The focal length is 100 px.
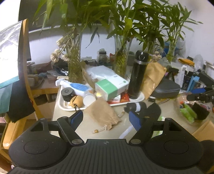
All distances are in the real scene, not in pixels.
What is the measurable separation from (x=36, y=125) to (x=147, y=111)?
0.381 m

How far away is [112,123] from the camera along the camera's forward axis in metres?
0.339

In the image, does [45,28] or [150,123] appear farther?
[45,28]

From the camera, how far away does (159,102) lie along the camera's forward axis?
18.65 inches

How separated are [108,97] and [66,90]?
0.650 feet

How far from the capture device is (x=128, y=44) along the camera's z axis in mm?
464

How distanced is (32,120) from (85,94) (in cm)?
83.6

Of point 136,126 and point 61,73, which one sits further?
point 61,73

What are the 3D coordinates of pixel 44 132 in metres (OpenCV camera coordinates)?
(-0.048, 0.034, 0.061)

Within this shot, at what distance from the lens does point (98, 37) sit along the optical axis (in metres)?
0.898

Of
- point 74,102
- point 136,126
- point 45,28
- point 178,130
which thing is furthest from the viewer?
point 45,28

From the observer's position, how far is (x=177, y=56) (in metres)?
0.766

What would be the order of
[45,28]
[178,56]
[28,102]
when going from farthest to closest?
[178,56] → [45,28] → [28,102]

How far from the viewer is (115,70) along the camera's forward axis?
55.4cm

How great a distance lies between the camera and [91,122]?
1.173 feet

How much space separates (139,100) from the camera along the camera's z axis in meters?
0.468

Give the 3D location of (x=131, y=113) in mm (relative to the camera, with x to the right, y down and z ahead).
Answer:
(36, 34, 131)

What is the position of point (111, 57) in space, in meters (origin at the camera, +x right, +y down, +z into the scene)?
(0.049, -0.283, 0.869)

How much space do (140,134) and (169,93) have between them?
1.658 ft

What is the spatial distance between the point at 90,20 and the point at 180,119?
0.655 meters

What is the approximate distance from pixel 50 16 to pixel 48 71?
1.715 ft

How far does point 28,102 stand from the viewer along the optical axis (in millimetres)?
428

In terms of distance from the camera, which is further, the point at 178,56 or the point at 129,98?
the point at 178,56
